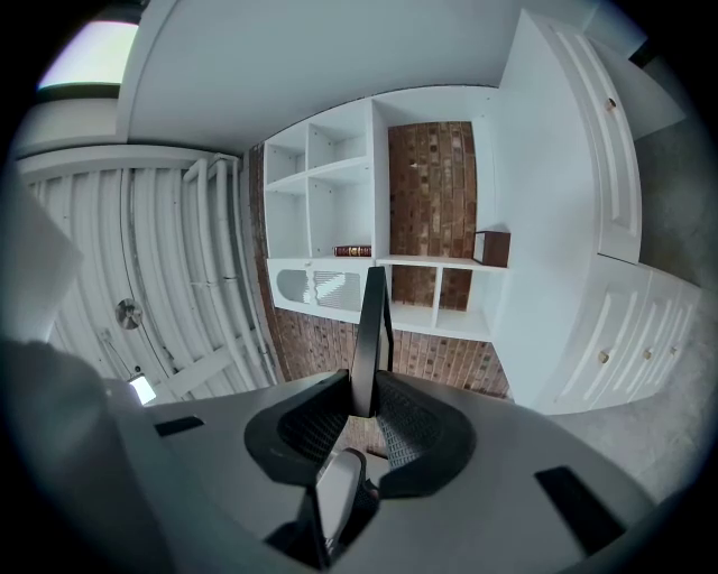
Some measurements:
### Let me know the depth of the book near [352, 251]. I need it in centimetres.
78.9

### I'd like the distance from the camera to the surface at [248, 306]. I need it in centimetres.
150.8

### Need to know the nearer one: the surface at [373, 377] or the surface at [511, 275].
surface at [373, 377]

### How far into the scene is the surface at [369, 221], counting from the camera? I need it in centimetres.
88.4

### Is it the surface at [239, 160] or the surface at [329, 233] that's closer to the camera?
surface at [329, 233]

### How far off is the surface at [470, 322] from whoever took this picture? I need it in centimetres.
68.4

### Quick check: how far is the book near [352, 251] from the surface at [329, 233]? I need it in centimetres.
21.5

